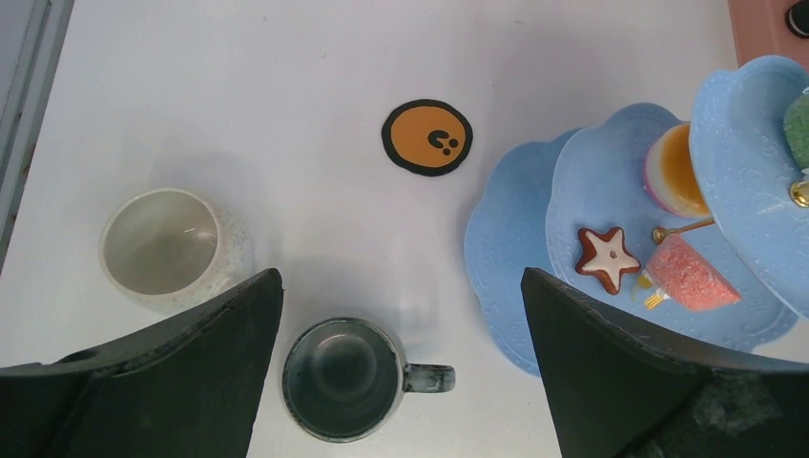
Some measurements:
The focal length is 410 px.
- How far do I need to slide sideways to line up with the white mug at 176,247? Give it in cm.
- left by 19.1 cm
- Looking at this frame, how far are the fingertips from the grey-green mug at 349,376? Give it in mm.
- approx. 226 mm
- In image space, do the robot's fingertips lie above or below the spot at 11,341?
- above
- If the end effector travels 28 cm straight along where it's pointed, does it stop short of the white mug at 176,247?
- no
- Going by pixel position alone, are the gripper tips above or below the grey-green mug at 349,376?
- above
